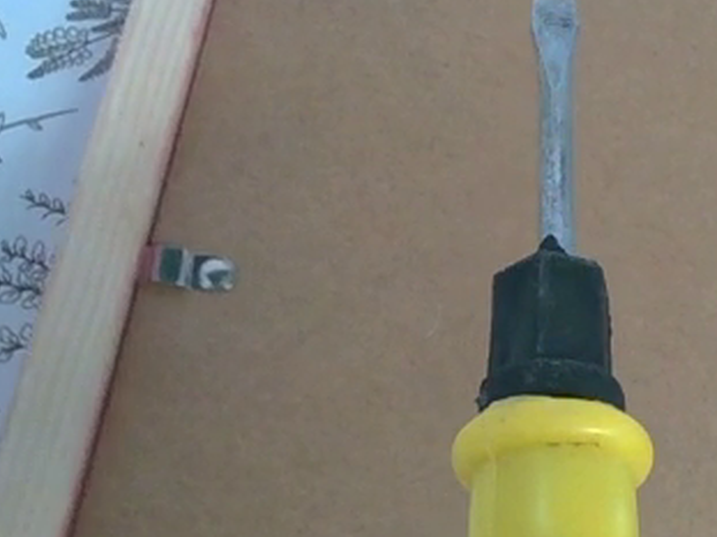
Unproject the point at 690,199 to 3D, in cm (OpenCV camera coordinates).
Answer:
(8.0, -1.7, 23.0)

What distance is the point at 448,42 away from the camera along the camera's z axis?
0.764ft

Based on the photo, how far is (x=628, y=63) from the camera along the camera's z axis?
0.24 meters

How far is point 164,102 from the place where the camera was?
21.7cm

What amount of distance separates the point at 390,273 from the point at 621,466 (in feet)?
0.42

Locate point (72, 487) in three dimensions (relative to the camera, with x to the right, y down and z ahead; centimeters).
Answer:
(-5.0, 4.0, 19.1)

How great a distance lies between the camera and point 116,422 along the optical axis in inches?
7.70

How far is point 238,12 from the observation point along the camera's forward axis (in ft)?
0.74

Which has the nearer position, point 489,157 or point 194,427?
point 194,427

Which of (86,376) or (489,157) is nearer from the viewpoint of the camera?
(86,376)

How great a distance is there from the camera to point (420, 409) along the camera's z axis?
0.671ft

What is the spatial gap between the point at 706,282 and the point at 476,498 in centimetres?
15.1

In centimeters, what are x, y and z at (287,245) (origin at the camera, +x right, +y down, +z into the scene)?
(-1.4, -0.5, 21.1)

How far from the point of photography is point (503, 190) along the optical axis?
223 millimetres

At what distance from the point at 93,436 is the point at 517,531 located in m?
0.13

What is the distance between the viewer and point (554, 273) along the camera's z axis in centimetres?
10.0

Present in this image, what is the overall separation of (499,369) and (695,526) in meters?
0.13

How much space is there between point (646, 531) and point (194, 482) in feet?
0.30

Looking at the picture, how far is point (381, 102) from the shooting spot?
0.738 ft

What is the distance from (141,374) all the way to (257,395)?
2.2 cm
